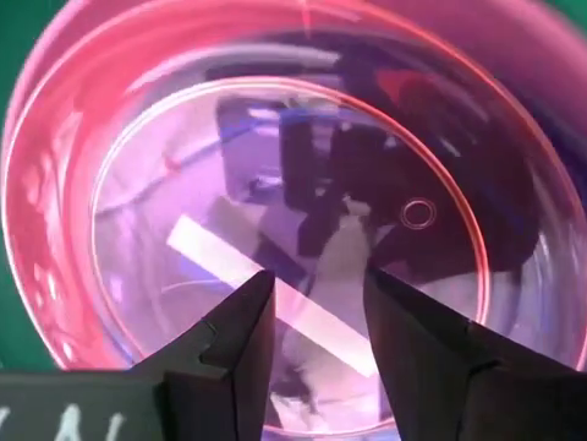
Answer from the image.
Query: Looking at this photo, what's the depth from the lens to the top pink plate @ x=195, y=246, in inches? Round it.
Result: about 6 in
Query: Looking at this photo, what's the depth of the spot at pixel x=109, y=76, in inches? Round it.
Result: about 5 in
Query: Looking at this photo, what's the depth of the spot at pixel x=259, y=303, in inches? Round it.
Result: about 3 in
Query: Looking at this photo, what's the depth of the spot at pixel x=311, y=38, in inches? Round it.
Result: about 4 in
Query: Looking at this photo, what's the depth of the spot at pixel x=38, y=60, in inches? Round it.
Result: about 5 in
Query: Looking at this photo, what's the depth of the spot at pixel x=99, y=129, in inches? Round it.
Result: about 6 in
